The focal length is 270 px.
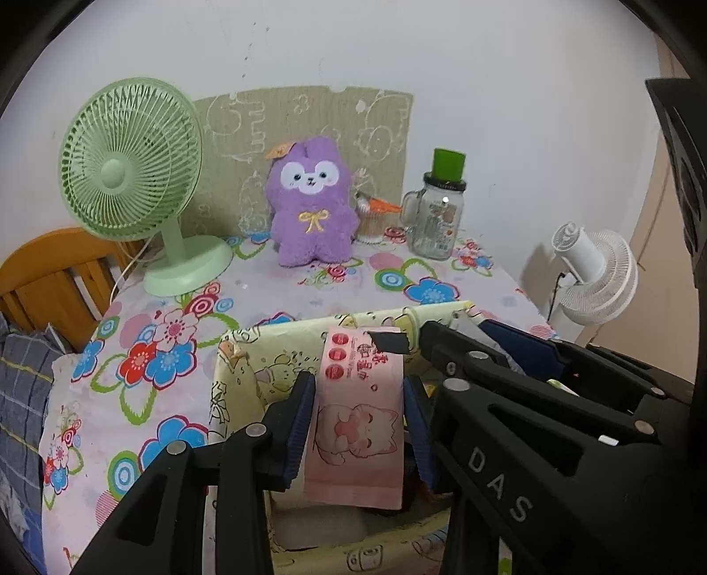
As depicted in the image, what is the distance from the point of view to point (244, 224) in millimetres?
487

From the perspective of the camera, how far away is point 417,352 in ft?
0.700

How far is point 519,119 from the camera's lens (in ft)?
1.350

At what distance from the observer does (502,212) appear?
56.9cm

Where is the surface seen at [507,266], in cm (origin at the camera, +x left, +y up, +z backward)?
(-43.3, 12.0, -68.6)

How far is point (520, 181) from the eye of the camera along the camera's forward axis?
0.517 metres

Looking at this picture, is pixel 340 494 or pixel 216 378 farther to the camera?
pixel 216 378

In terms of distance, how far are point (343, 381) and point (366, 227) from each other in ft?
1.266

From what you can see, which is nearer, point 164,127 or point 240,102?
point 164,127

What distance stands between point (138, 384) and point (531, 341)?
14.08 inches

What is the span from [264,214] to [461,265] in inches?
14.86

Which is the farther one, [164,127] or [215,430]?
[164,127]

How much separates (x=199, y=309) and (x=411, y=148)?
1.505 feet

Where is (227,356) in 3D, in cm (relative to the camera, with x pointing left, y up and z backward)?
(8.3, -3.0, -15.9)

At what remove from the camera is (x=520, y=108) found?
1.289 feet

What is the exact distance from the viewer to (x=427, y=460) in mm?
67

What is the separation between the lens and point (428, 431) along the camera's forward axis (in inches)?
2.83
